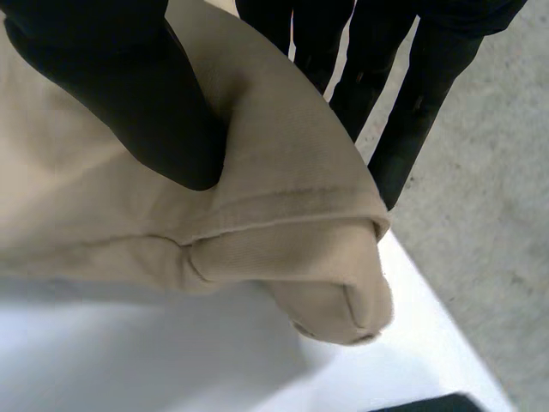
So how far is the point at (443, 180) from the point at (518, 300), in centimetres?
20 centimetres
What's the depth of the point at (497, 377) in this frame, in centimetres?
49 centimetres
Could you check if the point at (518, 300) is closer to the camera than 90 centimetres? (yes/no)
yes
